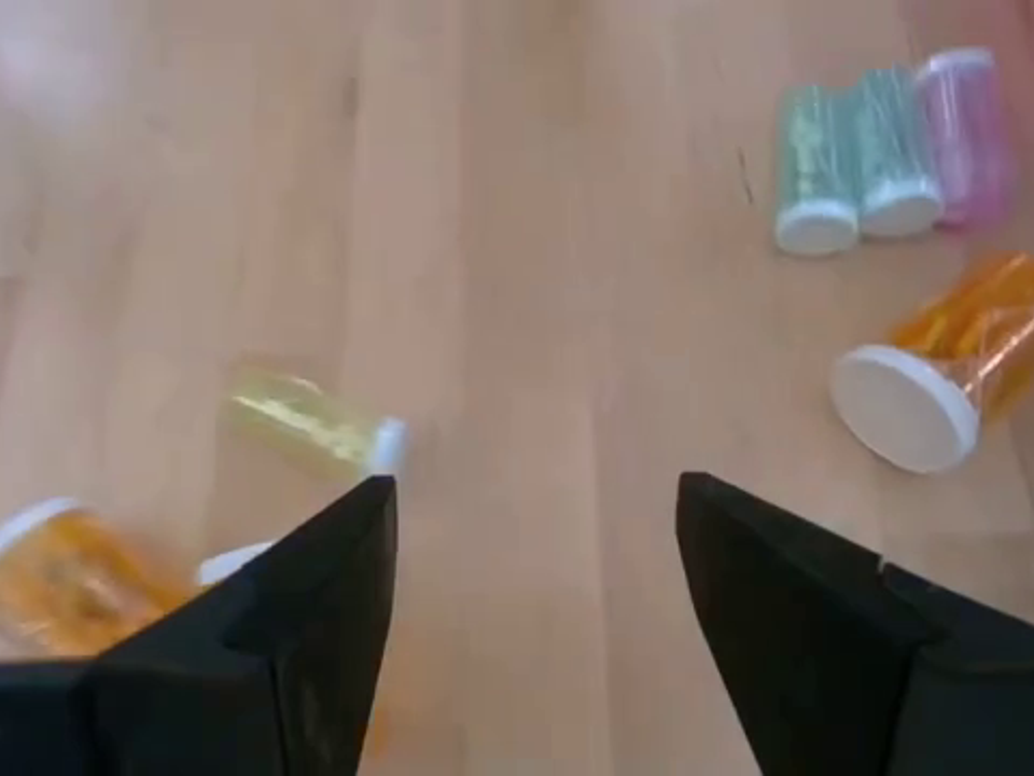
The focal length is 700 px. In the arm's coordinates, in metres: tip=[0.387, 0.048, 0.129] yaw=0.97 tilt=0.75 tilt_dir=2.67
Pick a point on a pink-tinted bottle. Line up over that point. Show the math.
Pink-tinted bottle: pixel (959, 78)
Where the gripper would land: (557, 593)
Gap right in the picture ≈ 0.158 m
Gap up in the picture ≈ 0.181 m
Picture right, in the arm's axes = (cos(yaw), sin(yaw)) = (cos(0.97), sin(0.97)) = (0.565, 0.825)
Picture up, in the arm's axes = (-sin(yaw), cos(yaw)) = (-0.825, 0.565)
Move = gap right · picture right + gap up · picture up = 0.158 · (0.565, 0.825) + 0.181 · (-0.825, 0.565) = (-0.060, 0.233) m
Goal = tip + move = (0.387, 0.048) + (-0.060, 0.233) = (0.327, 0.281) m
Length of the move = √((-0.060)² + 0.233²) = 0.241 m
Lined up already (within 0.02 m)? 0.241 ≥ 0.02, so no
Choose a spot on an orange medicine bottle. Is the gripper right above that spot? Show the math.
Orange medicine bottle: pixel (925, 386)
Where the gripper would land: (557, 593)
Gap right in the picture ≈ 0.110 m
Gap up in the picture ≈ 0.054 m
Picture right, in the arm's axes = (cos(yaw), sin(yaw)) = (cos(0.97), sin(0.97)) = (0.565, 0.825)
Picture up, in the arm's axes = (-sin(yaw), cos(yaw)) = (-0.825, 0.565)
Move = gap right · picture right + gap up · picture up = 0.110 · (0.565, 0.825) + 0.054 · (-0.825, 0.565) = (0.018, 0.121) m
Goal = tip + move = (0.387, 0.048) + (0.018, 0.121) = (0.405, 0.169) m
Length of the move = √(0.018² + 0.121²) = 0.122 m
Lined up (within 0.02 m)? 0.122 ≥ 0.02, so no
